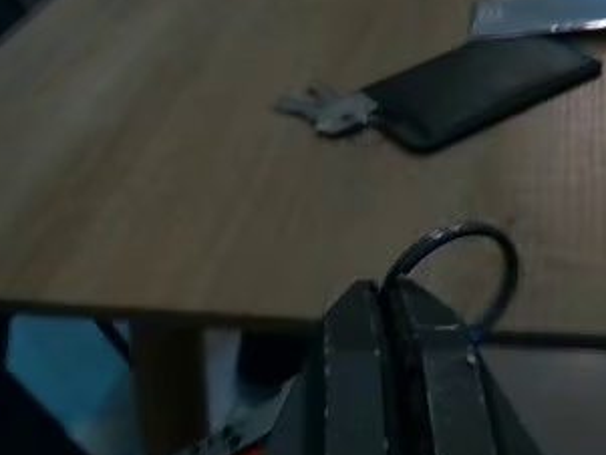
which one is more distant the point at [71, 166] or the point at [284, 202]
The point at [71, 166]
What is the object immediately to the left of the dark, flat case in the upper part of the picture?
A bunch of keys
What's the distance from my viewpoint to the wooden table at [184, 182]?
~336 millimeters
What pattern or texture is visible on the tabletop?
The tabletop shows a light brown wood grain.
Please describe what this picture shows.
The picture shows a dim, blurry view of a wooden table bearing keys and a dark, flat case, with a dark gripper holding a black loop in the foreground.
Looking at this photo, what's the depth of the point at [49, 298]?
~293 millimeters
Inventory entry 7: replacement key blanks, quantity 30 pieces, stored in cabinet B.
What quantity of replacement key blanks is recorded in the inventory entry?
The recorded quantity is 30 pieces.
